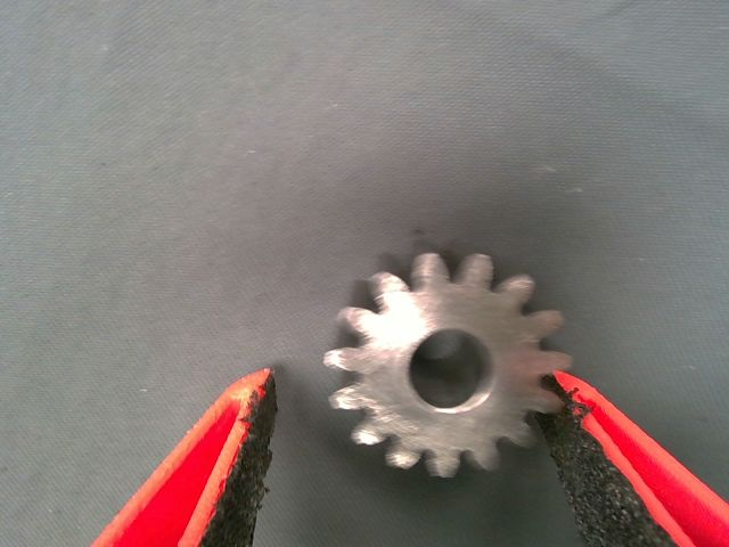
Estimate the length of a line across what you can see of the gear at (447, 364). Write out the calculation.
Actual size ≈ 4.3 cm
Endpoints: (447, 269), (447, 475)
Size in pixels = 475 − 269 = 206 px
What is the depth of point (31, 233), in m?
0.101
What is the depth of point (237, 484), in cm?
7.1
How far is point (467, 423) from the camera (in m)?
0.080
